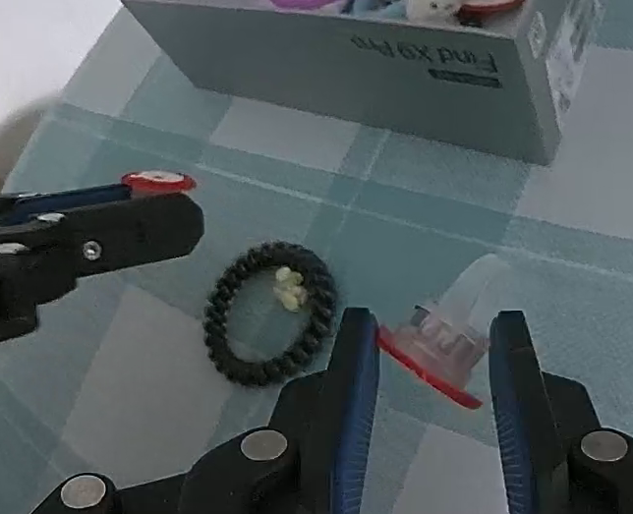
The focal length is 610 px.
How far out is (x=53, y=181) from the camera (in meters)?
0.310

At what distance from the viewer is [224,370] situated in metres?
0.208

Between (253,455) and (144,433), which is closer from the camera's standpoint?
(253,455)

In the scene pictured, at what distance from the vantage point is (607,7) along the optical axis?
0.657ft

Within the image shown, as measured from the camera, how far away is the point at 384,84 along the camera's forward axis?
19.2 centimetres

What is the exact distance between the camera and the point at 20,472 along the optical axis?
0.240 meters

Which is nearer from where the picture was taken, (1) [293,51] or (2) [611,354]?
(2) [611,354]

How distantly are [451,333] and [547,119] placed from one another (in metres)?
0.086

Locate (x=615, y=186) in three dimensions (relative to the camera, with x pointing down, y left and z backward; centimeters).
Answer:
(-2.1, -9.4, -17.4)

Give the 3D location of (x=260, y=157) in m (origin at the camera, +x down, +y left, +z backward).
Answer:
(-0.040, 0.023, -0.248)

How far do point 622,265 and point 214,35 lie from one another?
0.169 meters

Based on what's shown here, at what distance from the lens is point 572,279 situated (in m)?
0.170

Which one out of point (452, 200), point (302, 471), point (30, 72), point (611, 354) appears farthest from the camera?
point (30, 72)

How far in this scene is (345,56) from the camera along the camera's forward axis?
18.8 centimetres

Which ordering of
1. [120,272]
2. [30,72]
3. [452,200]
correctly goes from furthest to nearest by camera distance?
1. [30,72]
2. [120,272]
3. [452,200]

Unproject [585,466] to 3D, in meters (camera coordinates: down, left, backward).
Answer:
(0.030, -0.035, -0.073)

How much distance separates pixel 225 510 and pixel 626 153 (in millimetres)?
166

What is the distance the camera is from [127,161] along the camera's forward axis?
28.6 centimetres

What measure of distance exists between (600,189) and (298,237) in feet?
0.353

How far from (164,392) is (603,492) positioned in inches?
7.07

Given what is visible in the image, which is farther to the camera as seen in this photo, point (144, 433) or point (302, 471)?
point (144, 433)

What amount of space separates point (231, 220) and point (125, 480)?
0.364ft

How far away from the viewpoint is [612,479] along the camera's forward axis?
70mm
